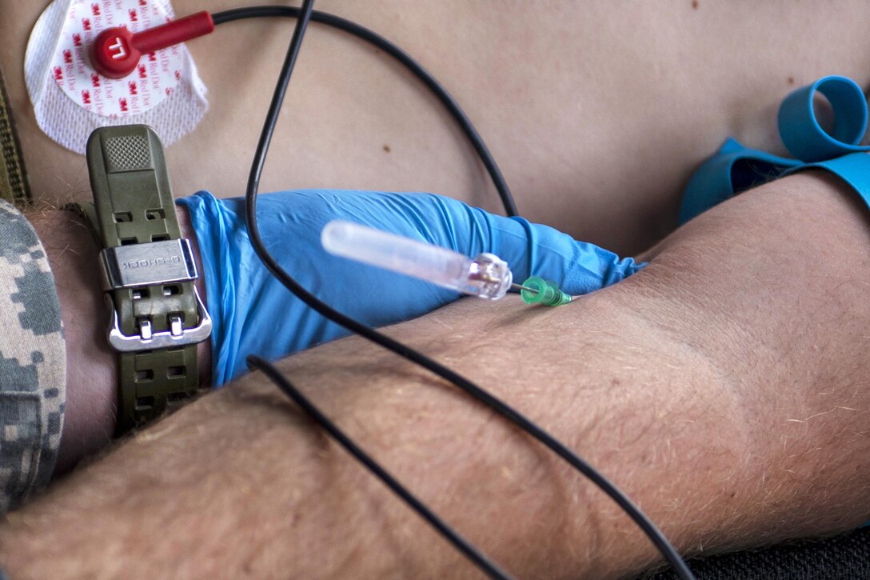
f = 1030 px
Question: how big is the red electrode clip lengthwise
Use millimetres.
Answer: 48 mm.

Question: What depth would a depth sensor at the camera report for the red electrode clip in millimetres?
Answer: 386 mm.

